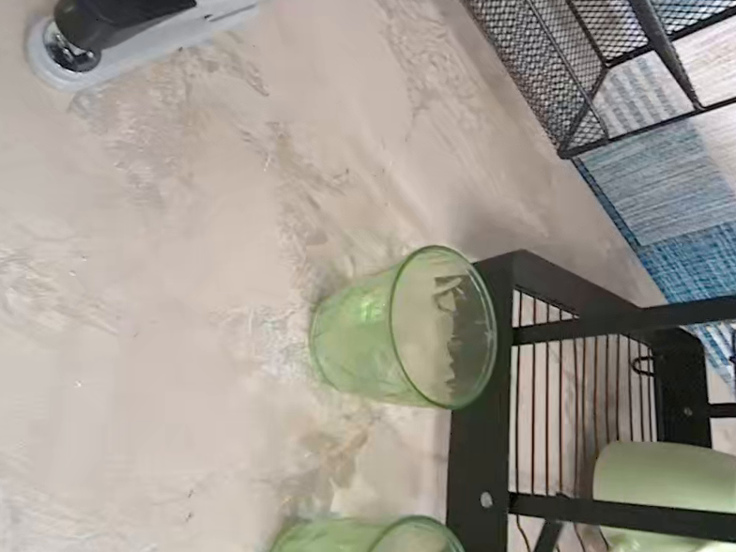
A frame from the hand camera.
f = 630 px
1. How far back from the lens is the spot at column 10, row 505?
I'd estimate 28.2cm.
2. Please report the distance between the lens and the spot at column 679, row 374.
59.9cm.
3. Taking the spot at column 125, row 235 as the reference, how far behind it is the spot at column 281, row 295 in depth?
The spot at column 281, row 295 sits 5.4cm further back.
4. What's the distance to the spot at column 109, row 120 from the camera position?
Maybe 33.7cm.
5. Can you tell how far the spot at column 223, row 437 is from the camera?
The depth is 34.9cm.
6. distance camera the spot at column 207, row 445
Close to 34.2cm.
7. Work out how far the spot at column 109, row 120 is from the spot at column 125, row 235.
Straight line: 5.9cm.
